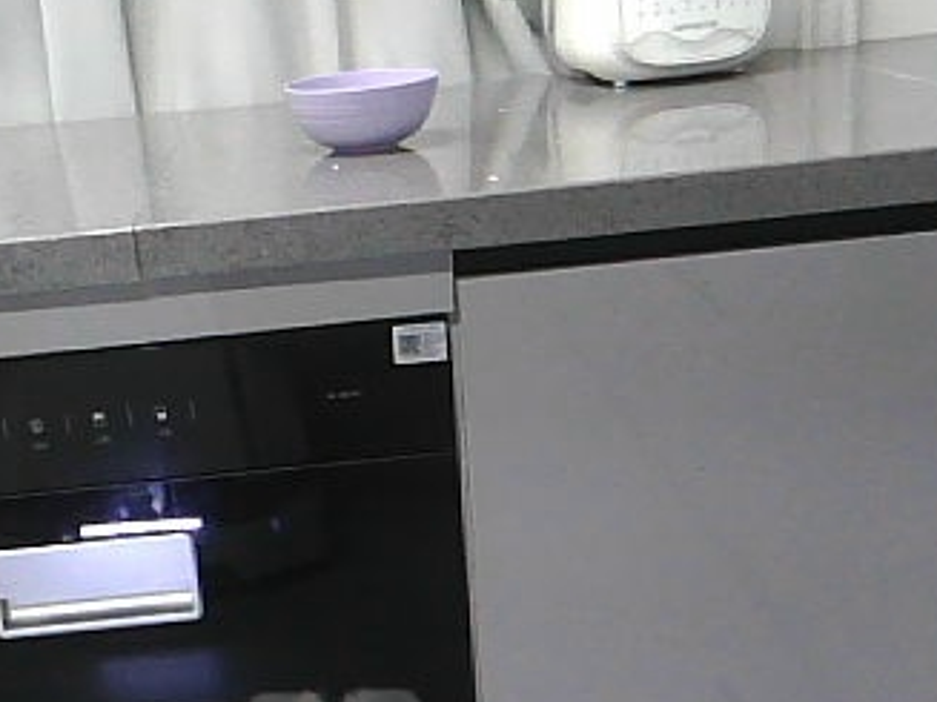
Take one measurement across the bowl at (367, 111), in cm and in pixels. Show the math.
True span ≈ 11.4 cm
Endpoints: (293, 111), (428, 111)
Span in the image = 428 − 293 = 135 px
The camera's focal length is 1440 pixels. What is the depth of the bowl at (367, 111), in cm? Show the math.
Distance from the camera = focal length × true span ÷ span in the image = 1440 × 11.4 ÷ 135 = 121.6 cm
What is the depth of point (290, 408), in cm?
109.4
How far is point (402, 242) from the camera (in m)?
1.03
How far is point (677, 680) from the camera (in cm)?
118.6
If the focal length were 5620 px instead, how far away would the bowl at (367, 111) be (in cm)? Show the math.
Distance from the camera = focal length × true span ÷ span in the image = 5620 × 11.4 ÷ 135 = 474.6 cm
